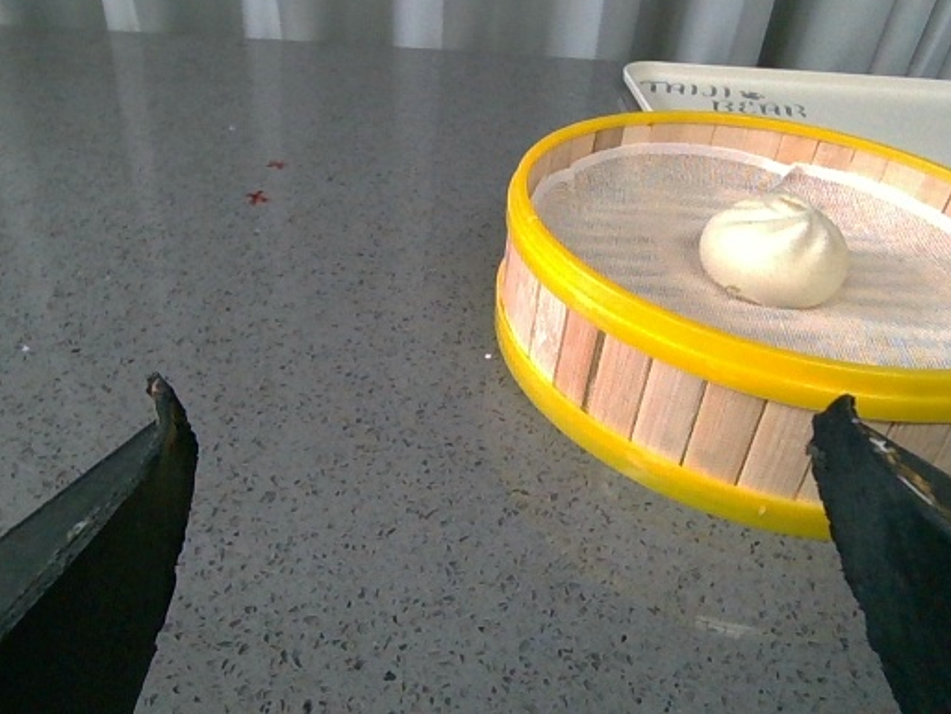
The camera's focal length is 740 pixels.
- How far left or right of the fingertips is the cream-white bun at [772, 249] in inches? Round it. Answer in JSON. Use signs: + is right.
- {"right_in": 5}
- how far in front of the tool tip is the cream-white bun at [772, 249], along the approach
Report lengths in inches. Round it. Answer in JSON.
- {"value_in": 7}
